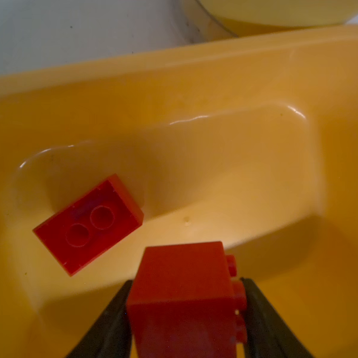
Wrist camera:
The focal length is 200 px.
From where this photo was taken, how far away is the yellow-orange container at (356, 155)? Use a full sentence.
The camera depth at the yellow-orange container at (356, 155) is 123 mm.
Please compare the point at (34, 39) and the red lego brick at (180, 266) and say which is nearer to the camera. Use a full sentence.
When the point at (34, 39) and the red lego brick at (180, 266) are compared by distance to the camera, the closer is the red lego brick at (180, 266).
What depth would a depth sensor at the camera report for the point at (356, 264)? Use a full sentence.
The z-distance from the camera to the point at (356, 264) is 132 mm.
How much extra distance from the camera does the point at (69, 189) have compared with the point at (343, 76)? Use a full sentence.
The camera's distance to the point at (69, 189) is greater than its distance to the point at (343, 76) by 31 mm.
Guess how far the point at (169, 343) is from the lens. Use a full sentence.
The point at (169, 343) is at a depth of 75 mm.
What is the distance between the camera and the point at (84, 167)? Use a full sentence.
The range from the camera to the point at (84, 167) is 129 mm.
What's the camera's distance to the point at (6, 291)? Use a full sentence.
The distance between the lens and the point at (6, 291) is 121 mm.
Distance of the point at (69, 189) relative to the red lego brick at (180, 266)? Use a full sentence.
Taking depth into account, the red lego brick at (180, 266) and the point at (69, 189) are 87 mm apart.
